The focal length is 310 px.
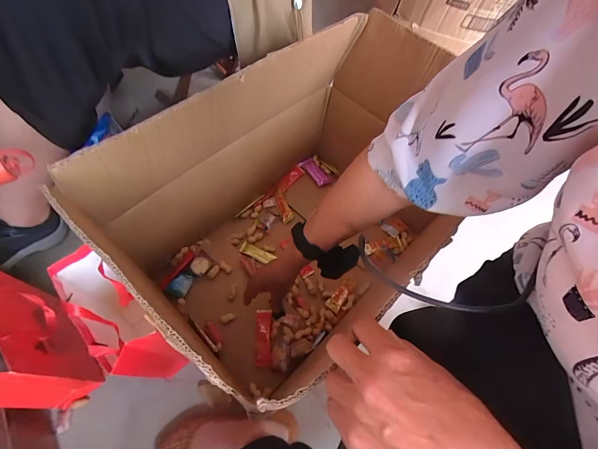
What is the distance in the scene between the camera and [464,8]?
2.350 feet

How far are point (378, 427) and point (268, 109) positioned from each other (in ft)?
1.732

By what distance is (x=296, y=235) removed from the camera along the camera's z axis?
467 millimetres

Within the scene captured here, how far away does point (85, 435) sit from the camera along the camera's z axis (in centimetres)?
55.1

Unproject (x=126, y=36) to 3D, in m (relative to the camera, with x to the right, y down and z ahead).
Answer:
(-0.257, -0.280, 0.465)

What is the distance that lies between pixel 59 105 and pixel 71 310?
0.300 metres

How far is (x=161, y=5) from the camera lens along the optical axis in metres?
0.452

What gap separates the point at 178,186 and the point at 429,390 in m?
0.574

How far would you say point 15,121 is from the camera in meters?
0.420

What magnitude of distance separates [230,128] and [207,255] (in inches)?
11.75

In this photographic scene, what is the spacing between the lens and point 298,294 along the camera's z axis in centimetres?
68.2

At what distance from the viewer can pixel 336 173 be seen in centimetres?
85.0

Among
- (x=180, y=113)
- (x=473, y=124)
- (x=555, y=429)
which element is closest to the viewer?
(x=473, y=124)

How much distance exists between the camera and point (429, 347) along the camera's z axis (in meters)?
0.332

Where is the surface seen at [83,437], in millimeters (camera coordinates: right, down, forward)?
(-382, 377, 549)

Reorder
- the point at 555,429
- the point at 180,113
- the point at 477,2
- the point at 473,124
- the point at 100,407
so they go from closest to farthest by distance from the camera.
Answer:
the point at 473,124 → the point at 555,429 → the point at 180,113 → the point at 100,407 → the point at 477,2

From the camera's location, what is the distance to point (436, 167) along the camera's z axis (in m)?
0.263

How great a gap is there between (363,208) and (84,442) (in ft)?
2.071

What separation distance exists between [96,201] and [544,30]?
47.5 centimetres

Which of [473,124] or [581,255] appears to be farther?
[473,124]

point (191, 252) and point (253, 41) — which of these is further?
point (191, 252)

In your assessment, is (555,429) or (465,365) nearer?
(555,429)

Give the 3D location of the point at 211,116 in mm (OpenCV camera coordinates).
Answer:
(-127, -157, 454)
